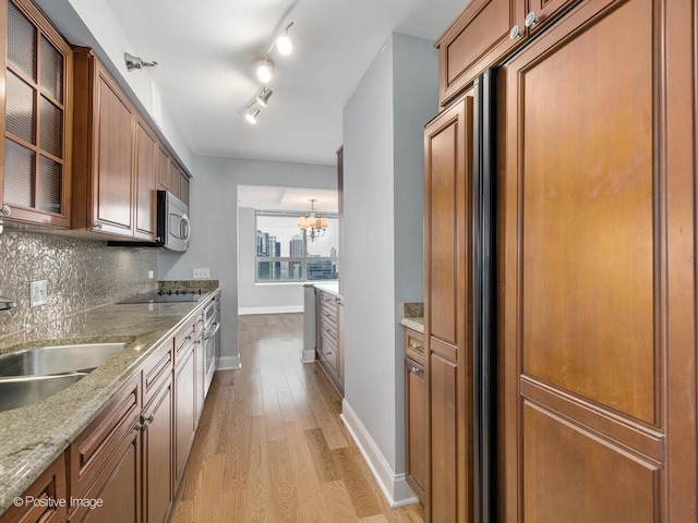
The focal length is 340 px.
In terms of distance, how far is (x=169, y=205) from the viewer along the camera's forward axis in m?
2.70

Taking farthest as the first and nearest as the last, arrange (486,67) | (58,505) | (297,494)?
(297,494), (486,67), (58,505)

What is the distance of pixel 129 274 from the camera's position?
288 centimetres

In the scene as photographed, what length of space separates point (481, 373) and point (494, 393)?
2.8 inches

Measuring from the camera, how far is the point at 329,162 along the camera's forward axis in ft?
14.0

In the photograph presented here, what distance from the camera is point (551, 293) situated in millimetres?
854

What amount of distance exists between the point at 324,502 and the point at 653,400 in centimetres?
167

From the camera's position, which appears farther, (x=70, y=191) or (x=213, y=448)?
(x=213, y=448)

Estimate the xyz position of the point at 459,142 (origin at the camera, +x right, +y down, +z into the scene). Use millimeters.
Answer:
(388, -418, 1175)

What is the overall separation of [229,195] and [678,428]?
13.2 ft

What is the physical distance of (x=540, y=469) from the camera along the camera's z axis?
2.88 ft

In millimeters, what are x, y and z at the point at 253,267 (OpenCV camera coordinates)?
(-2218, 139, 7797)

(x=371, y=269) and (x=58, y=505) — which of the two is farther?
(x=371, y=269)

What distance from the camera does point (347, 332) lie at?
261cm

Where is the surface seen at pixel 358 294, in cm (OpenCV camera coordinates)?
(6, 23, 234)

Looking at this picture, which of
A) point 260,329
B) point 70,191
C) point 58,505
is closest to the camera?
point 58,505

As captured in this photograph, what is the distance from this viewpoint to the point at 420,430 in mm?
1615

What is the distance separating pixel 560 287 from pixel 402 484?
4.84 feet

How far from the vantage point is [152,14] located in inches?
64.9

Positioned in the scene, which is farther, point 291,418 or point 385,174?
point 291,418

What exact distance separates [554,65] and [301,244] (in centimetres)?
758

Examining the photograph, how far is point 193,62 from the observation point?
207 centimetres

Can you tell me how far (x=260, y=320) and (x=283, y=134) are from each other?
4.53 m
